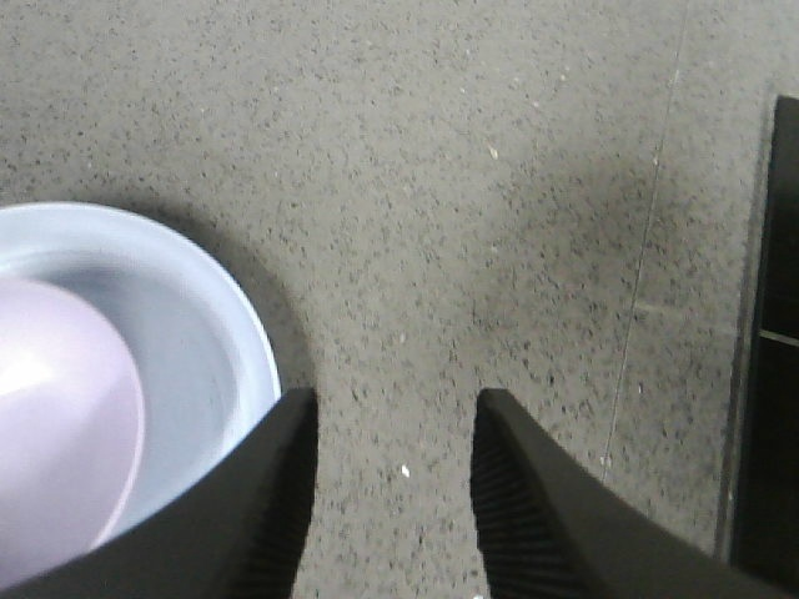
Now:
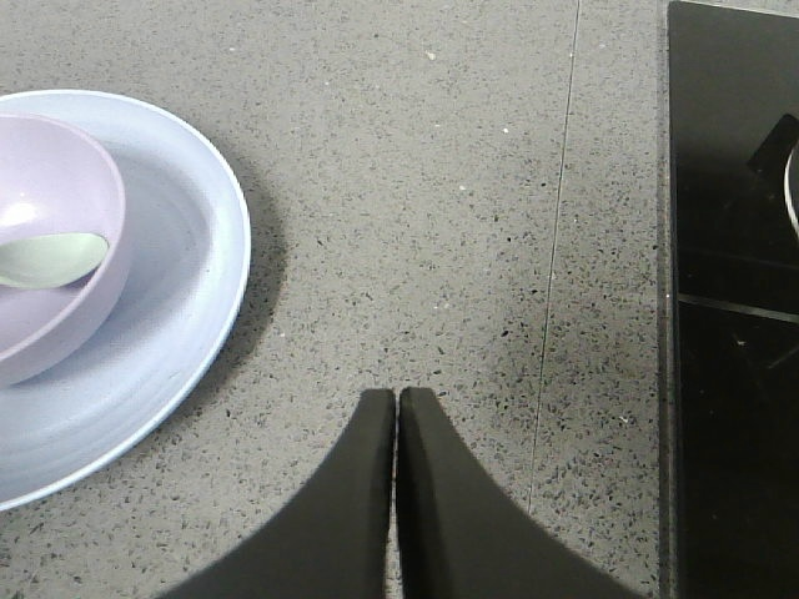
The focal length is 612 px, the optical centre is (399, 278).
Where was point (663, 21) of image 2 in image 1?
[768, 120]
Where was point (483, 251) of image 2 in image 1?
hidden
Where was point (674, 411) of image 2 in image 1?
out of view
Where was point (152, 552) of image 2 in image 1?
out of view
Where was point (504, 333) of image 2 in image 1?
hidden
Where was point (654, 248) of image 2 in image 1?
[724, 439]
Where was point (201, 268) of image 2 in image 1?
[225, 438]
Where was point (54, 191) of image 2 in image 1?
[66, 342]
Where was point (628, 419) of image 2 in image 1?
out of view
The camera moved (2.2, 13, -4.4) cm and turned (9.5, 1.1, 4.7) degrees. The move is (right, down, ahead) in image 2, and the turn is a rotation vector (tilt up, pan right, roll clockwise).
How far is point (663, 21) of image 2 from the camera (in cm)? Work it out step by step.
In image 1: (768, 120)
Lens distortion: small
Corrected for the turn = (768, 120) rotated by (-9.5, -1.1, -4.7) degrees = (731, 198)
Shift in y = 198 - 21 = 177 px
Pixels from centre = 198 - 278 = -80 px
Depth = (focal length * move down - pixels from centre * move ahead) / shift = (612 * 13 - (-80) * (-4.4)) / 177 = (7956 - 352) / 177 = 7604 / 177 = 43.0 cm
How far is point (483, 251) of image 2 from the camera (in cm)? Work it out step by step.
In image 1: hidden, so can't triangulate
Estimated depth ≈ 32.8 cm
